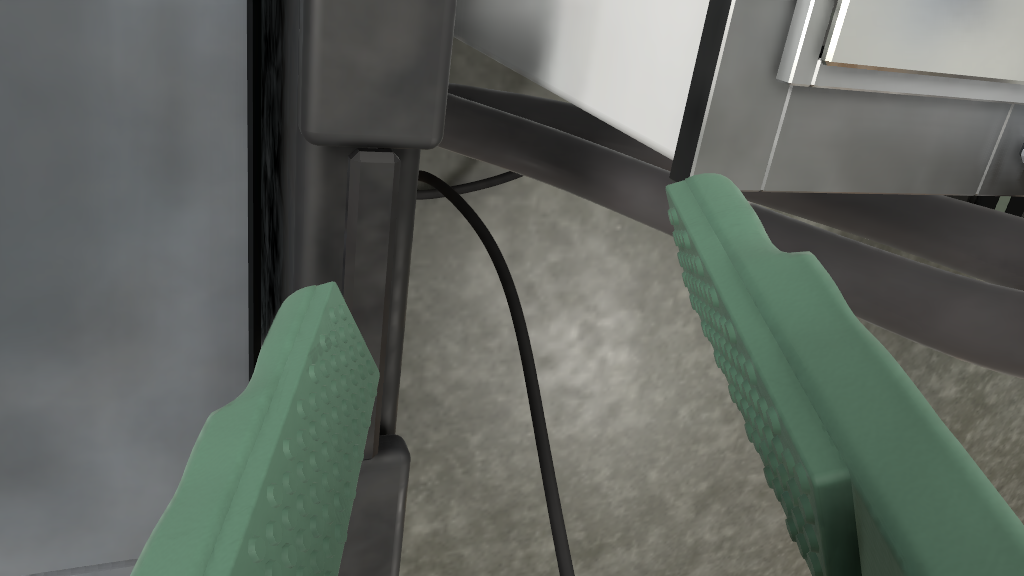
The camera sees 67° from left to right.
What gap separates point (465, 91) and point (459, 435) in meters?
0.90

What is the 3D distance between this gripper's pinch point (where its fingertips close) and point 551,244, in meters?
1.33

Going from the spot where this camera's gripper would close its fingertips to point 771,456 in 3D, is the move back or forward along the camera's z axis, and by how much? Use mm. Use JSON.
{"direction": "back", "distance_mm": 57}

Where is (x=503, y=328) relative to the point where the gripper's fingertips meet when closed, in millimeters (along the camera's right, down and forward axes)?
(-17, 84, 1375)

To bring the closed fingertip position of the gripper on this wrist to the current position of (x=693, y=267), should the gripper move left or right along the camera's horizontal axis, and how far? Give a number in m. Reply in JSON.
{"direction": "right", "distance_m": 0.027}

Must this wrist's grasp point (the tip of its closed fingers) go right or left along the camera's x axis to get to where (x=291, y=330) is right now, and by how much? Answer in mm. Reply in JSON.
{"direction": "left", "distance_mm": 36}

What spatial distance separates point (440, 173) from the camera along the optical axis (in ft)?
4.37

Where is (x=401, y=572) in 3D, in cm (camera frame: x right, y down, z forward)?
(-24.4, 62.9, 171.1)

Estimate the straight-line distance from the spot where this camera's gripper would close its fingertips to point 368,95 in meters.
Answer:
0.23

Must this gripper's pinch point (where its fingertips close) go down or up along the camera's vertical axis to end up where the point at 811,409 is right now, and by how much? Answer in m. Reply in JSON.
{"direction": "down", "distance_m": 0.017}

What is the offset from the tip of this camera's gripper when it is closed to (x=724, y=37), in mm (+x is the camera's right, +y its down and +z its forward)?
(86, -97, 166)

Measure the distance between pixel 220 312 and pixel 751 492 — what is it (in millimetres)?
1848

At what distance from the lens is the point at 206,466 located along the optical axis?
0.326ft

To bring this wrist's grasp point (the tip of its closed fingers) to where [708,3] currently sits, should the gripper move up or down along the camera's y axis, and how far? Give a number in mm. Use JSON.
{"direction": "up", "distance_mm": 116}

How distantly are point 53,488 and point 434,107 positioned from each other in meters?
0.33

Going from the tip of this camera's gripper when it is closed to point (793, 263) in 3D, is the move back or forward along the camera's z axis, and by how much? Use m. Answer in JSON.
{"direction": "back", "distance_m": 0.048}

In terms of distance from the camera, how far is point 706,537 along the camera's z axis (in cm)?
204.8

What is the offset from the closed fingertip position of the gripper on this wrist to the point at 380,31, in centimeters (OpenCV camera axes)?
(-5.8, -10.9, 19.5)

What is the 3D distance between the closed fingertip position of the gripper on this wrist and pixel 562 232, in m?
1.33

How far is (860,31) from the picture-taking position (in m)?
0.31
